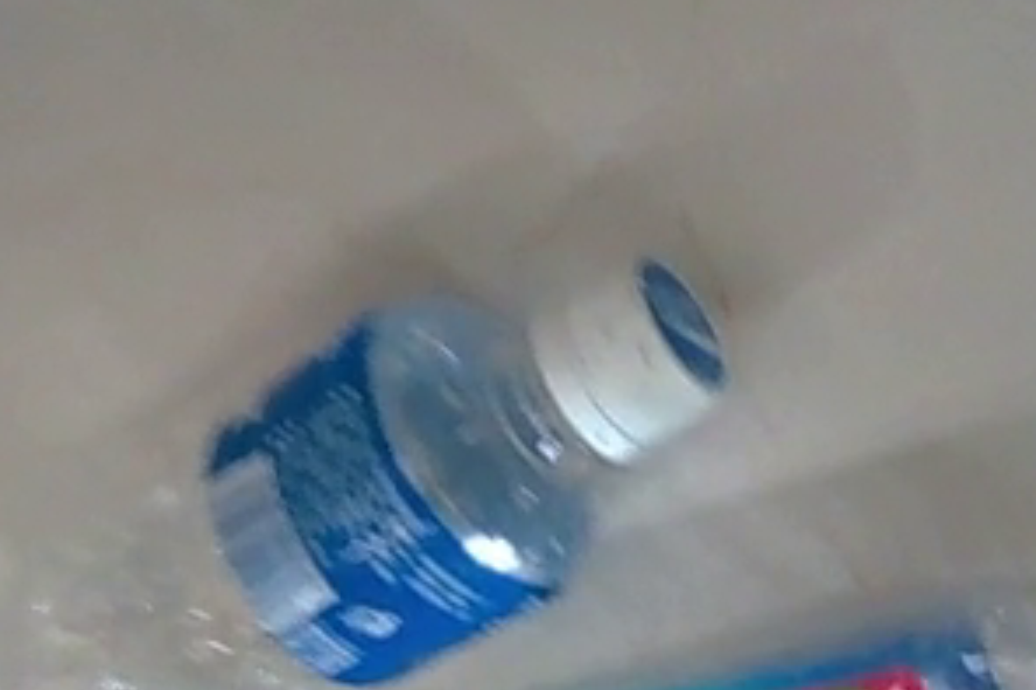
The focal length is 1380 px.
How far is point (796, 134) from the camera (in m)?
0.25
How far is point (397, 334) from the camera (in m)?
0.24
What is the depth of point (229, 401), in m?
0.32
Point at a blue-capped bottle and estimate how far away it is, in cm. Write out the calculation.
Pixel: (404, 488)
Endpoints: (275, 383), (468, 641)
Apparent size = sqrt((468 - 275)**2 + (641 - 383)**2) = 322 px
Actual size ~ 5.8 cm
Distance from the camera = focal length * actual size / apparent size = 1380 * 5.8 / 322 = 24.9 cm
